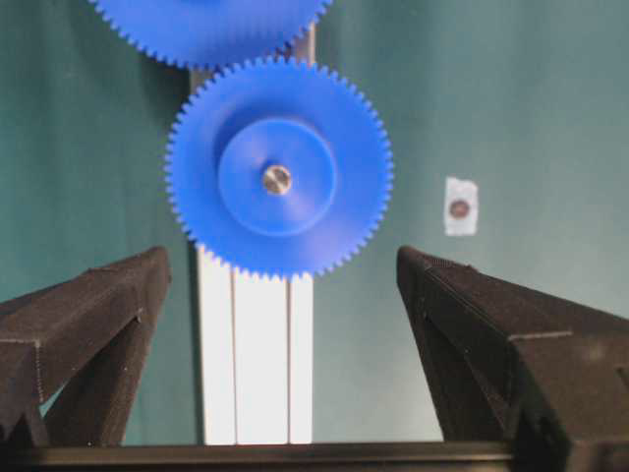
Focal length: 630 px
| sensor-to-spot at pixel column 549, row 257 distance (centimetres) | 35.5 |
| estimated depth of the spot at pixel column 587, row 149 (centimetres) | 33.9 |
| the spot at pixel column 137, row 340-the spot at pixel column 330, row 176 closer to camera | spot at pixel column 137, row 340 |
